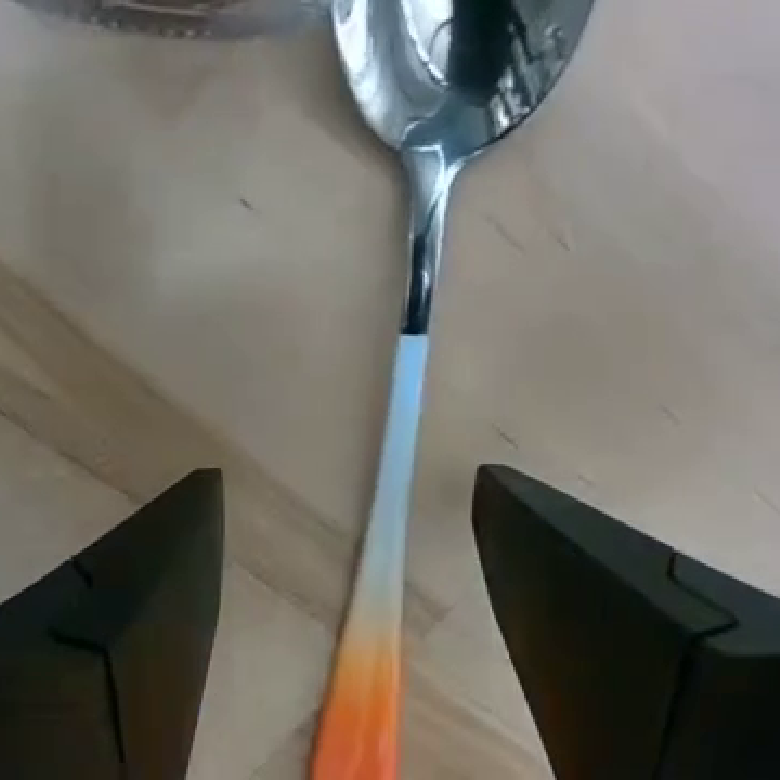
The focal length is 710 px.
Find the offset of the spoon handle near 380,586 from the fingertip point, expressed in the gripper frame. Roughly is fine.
3 mm right / 13 mm down / 2 mm back
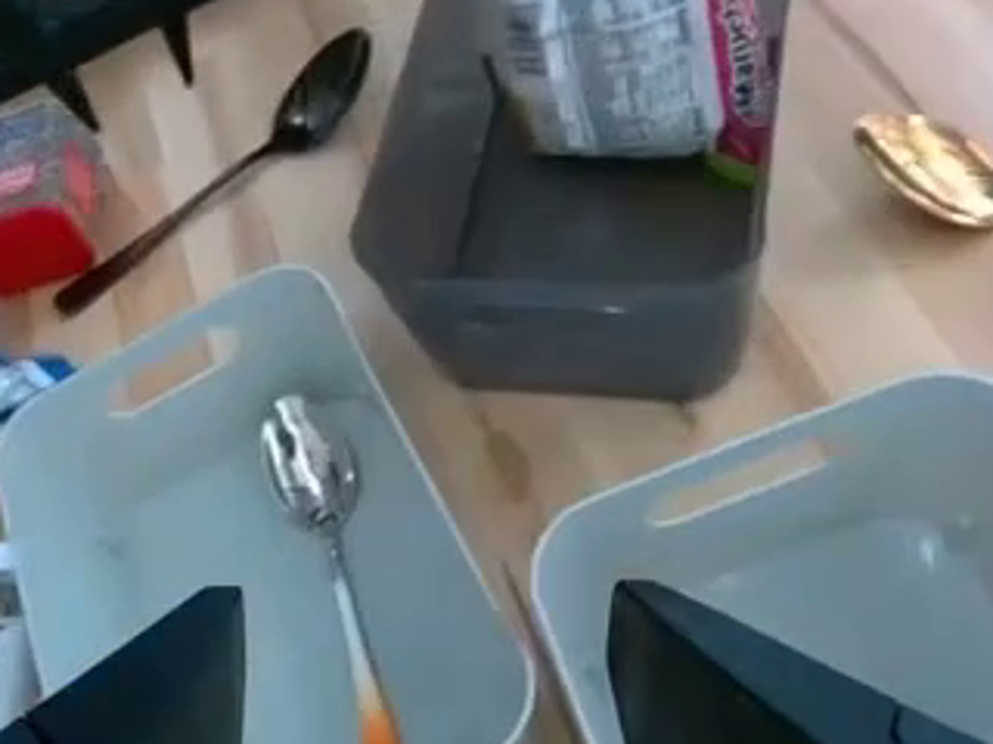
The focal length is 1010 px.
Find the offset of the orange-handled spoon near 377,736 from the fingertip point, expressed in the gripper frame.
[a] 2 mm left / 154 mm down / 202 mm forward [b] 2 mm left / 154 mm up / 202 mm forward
[a] 2 mm left / 154 mm down / 202 mm forward
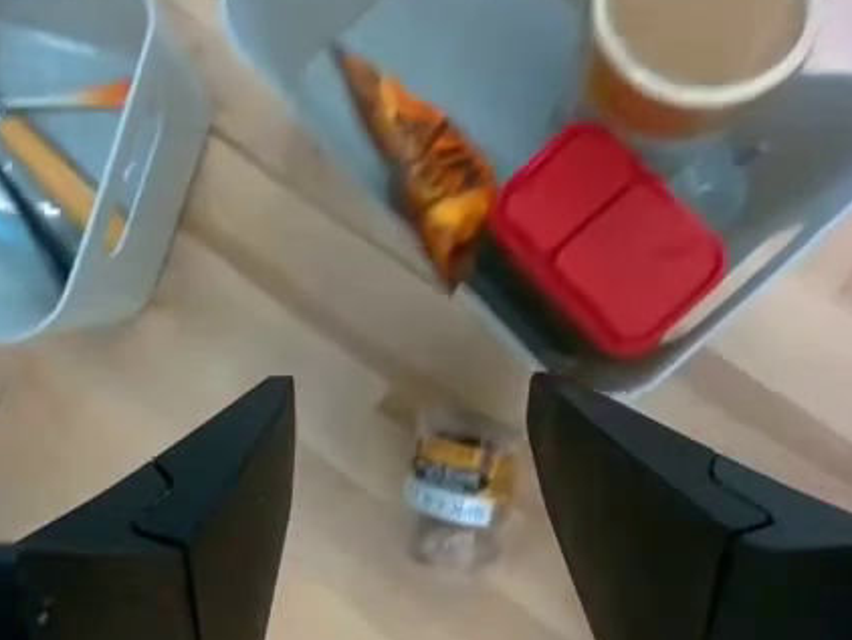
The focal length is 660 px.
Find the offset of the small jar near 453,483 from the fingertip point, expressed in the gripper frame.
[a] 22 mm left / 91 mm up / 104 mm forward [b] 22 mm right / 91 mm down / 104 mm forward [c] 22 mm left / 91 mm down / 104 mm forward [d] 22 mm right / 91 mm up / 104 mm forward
[b] 22 mm right / 91 mm down / 104 mm forward
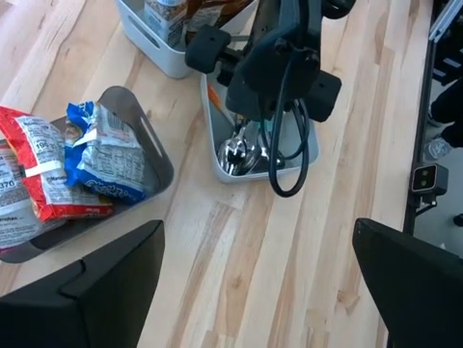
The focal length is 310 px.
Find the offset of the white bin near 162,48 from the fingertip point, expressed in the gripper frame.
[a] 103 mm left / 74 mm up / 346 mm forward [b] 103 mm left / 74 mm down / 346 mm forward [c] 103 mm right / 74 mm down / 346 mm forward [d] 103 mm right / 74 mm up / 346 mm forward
[a] 103 mm left / 74 mm up / 346 mm forward
